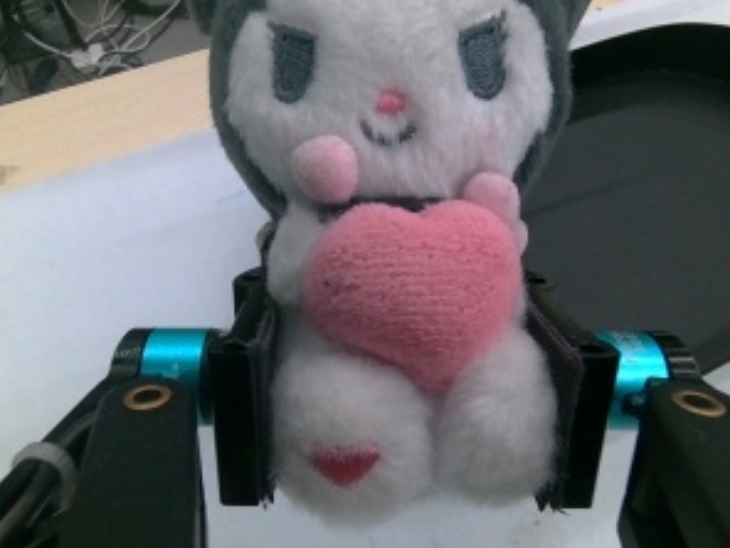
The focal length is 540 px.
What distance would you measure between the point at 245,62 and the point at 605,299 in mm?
208

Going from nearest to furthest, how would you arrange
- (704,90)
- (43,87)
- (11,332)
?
1. (11,332)
2. (704,90)
3. (43,87)

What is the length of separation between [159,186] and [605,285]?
20.8cm

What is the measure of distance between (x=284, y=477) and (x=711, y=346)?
211 millimetres

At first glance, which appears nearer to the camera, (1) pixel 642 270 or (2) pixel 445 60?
(2) pixel 445 60

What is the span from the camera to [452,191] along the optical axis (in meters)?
0.068

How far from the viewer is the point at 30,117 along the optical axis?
294mm

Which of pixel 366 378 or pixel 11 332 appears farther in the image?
pixel 11 332

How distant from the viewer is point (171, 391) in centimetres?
7.2

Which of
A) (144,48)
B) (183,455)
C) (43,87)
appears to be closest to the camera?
(183,455)

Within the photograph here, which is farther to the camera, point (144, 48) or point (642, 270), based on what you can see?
point (144, 48)

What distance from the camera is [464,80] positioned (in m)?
0.065

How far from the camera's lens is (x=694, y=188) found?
267 millimetres

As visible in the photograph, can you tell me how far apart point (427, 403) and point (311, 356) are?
0.017 m

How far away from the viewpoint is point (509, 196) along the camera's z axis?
0.227ft

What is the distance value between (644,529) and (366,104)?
2.59 inches

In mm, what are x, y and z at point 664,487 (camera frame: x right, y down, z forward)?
(36, 26, 65)

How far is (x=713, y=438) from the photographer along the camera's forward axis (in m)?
0.065

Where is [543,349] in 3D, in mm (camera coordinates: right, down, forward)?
(27, 11, 81)

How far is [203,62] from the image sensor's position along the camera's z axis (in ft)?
1.059

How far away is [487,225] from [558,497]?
42mm

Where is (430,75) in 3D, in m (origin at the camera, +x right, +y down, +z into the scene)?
(0.008, -0.024, 0.064)

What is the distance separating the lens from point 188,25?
4.195 feet
